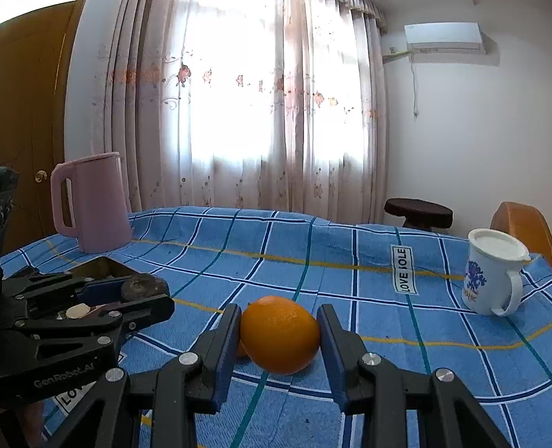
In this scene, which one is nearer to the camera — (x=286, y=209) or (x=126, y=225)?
(x=126, y=225)

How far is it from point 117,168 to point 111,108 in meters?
0.653

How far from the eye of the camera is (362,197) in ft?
7.064

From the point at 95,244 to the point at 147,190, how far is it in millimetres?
698

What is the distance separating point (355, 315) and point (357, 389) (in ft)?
0.730

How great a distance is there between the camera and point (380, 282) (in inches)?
13.38

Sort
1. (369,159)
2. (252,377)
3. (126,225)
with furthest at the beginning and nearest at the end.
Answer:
(369,159) → (126,225) → (252,377)

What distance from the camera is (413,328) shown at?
23.6 centimetres

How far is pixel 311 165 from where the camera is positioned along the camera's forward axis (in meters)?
1.696

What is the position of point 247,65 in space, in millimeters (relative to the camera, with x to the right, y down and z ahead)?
(-164, -917, 1231)

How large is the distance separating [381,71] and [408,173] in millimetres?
1068

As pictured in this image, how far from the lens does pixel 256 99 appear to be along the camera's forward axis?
52.59 inches

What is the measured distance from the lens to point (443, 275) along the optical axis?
32.5cm

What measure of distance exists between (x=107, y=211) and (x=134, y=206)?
646 mm

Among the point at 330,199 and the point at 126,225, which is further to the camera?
the point at 330,199

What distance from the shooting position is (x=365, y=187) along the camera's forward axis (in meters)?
2.164

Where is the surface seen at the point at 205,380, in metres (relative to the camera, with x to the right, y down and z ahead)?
(-0.023, 0.050, 0.067)

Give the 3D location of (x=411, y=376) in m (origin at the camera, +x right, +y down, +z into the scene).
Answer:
(0.047, 0.051, 0.066)

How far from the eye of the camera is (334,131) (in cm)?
183.1

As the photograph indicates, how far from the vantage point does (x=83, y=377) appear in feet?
0.234

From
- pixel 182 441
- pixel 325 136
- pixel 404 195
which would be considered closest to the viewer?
pixel 182 441

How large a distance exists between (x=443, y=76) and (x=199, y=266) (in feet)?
8.698

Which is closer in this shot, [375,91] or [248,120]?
[248,120]
